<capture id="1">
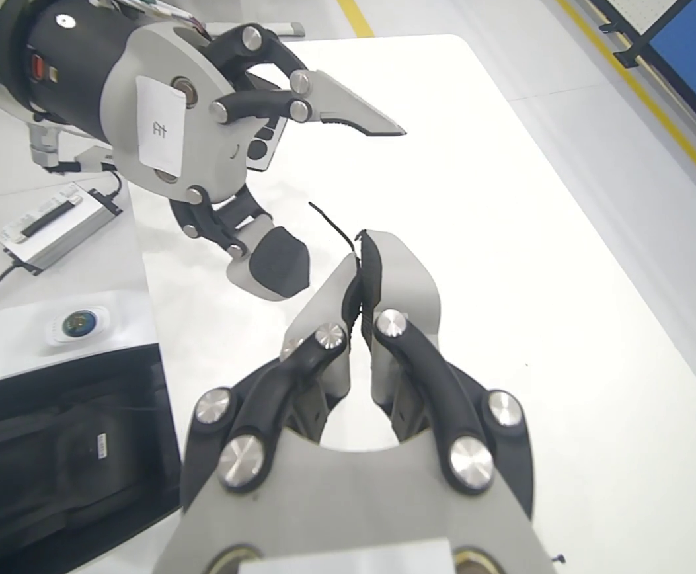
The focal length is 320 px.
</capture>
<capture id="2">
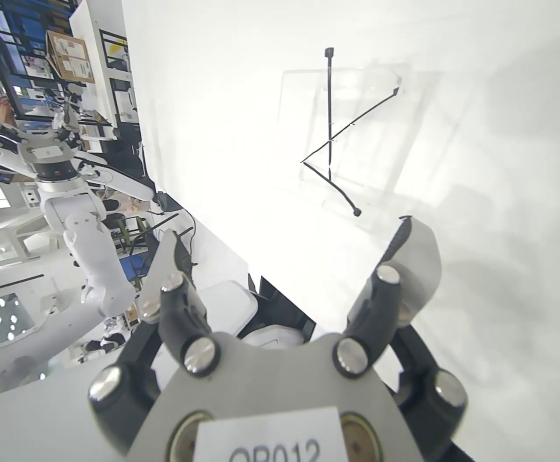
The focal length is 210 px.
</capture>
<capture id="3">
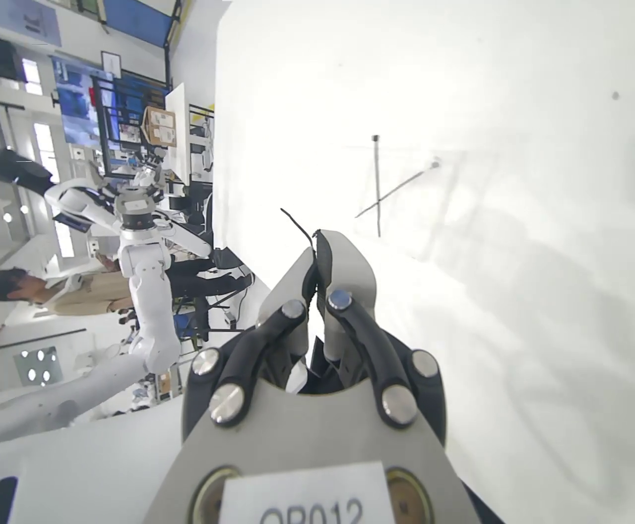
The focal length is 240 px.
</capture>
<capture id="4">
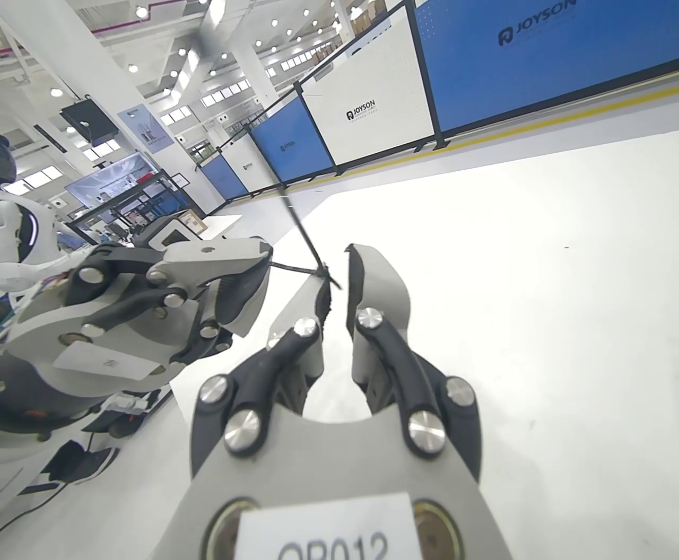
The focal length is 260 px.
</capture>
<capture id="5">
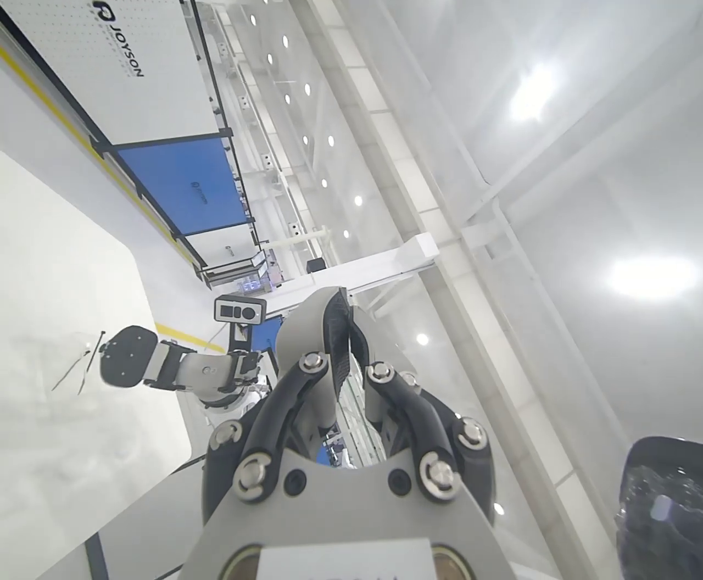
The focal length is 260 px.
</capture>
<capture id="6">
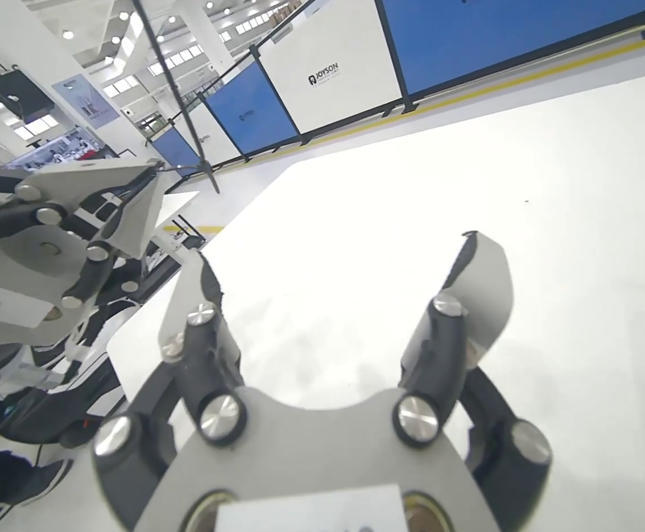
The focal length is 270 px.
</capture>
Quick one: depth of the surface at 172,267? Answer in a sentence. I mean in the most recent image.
The surface at 172,267 appears at a camera distance of 210.5 centimeters.
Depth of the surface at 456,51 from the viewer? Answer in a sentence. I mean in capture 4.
Along the camera's viewing axis, the surface at 456,51 is 174.5 centimeters out.
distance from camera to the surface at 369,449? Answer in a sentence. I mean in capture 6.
The camera's distance to the surface at 369,449 comes out to 5.5 centimeters.
